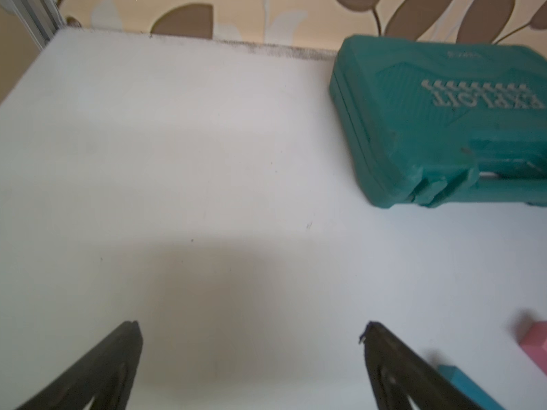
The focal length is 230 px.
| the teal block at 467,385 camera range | 15.5 centimetres |
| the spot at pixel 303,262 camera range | 18.7 centimetres |
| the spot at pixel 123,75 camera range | 26.2 centimetres |
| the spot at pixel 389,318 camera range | 17.8 centimetres |
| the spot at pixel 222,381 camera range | 14.2 centimetres |
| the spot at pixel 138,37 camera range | 30.3 centimetres |
